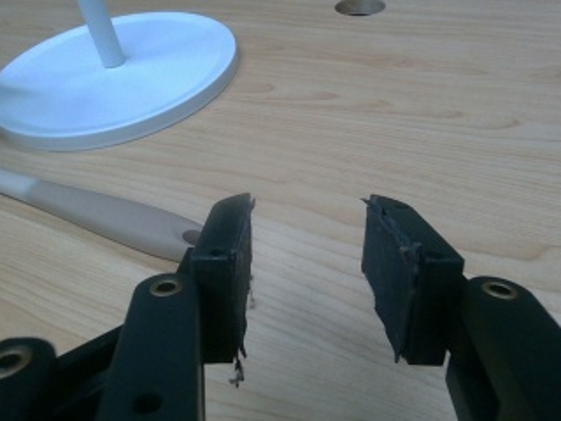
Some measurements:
the surface at (63,267) to the surface at (304,363) straight line: 13 centimetres
Euclidean distance the surface at (135,209) to the surface at (437,46): 27 centimetres
farthest of the surface at (358,299) and the surface at (516,186): the surface at (516,186)
the surface at (437,46) distance to camera: 31 centimetres
the surface at (304,363)/the surface at (63,267) farther from lens: the surface at (63,267)
the surface at (53,316) range from camera: 17 centimetres
